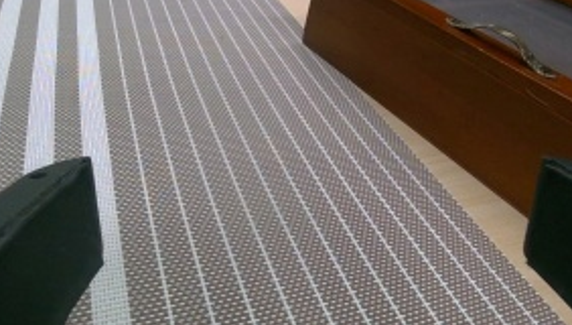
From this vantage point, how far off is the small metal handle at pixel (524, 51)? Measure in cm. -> 21 centimeters
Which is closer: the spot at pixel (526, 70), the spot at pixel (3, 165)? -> the spot at pixel (3, 165)
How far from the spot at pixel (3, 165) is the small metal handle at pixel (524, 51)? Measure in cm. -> 23 centimeters
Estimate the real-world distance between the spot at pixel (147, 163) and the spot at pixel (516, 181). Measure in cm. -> 17 centimeters
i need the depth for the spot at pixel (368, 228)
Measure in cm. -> 19 centimeters
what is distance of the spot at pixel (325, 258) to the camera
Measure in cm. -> 17 centimeters
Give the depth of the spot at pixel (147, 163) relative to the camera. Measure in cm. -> 19 centimeters
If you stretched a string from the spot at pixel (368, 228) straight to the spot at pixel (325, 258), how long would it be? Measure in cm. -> 3 centimeters
